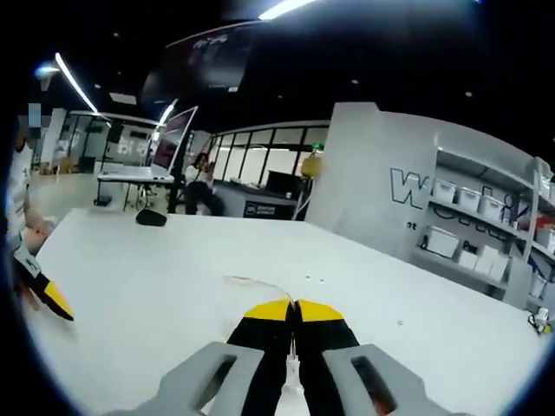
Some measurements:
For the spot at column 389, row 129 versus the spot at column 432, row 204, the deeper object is the spot at column 389, row 129.
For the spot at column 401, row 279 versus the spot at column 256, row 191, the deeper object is the spot at column 256, row 191.
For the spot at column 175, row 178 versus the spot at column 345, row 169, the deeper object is the spot at column 345, row 169.
